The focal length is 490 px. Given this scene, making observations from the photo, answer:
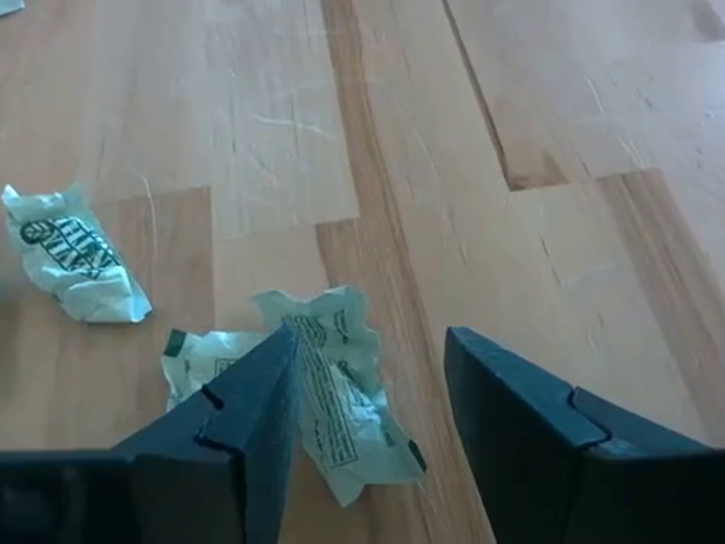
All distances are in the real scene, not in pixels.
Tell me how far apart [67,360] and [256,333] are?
5.1 centimetres

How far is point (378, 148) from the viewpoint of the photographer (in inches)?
5.96

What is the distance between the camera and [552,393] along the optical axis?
7.7cm

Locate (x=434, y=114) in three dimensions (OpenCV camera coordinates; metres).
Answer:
(0.022, -0.050, 0.156)

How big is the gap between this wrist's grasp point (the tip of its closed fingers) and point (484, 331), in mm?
31

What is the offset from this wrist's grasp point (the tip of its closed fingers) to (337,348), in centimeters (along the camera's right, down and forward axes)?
(-1.1, 0.0, 0.8)

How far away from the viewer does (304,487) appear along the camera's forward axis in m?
0.11

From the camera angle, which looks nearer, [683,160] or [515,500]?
[515,500]

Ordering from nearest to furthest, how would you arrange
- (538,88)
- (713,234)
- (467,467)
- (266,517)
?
(266,517) < (467,467) < (713,234) < (538,88)

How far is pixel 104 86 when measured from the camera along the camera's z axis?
0.17 meters

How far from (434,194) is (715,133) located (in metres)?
0.09

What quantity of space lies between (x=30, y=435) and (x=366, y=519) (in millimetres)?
85

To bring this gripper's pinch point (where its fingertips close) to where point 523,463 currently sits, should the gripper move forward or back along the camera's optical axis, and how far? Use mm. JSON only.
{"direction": "back", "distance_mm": 34}

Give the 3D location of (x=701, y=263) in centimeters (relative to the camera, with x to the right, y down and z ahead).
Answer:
(8.8, -0.2, 13.2)

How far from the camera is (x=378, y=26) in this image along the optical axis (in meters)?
0.17

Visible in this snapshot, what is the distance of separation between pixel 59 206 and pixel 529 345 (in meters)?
0.13

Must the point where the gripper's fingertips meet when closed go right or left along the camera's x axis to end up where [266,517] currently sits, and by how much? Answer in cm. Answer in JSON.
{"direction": "left", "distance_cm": 1.9}

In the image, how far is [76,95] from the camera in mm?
165

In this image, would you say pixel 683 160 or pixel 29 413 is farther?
pixel 683 160

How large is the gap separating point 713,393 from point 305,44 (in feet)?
0.52

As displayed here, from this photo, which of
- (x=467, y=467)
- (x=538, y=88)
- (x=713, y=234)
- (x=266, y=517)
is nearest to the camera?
(x=266, y=517)

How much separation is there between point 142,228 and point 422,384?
9.1 cm

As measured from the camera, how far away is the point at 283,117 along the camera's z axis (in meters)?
0.16

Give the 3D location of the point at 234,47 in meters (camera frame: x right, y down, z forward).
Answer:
(-0.046, -0.080, 0.172)

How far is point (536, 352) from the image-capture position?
0.404 ft

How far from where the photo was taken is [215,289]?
5.22 inches
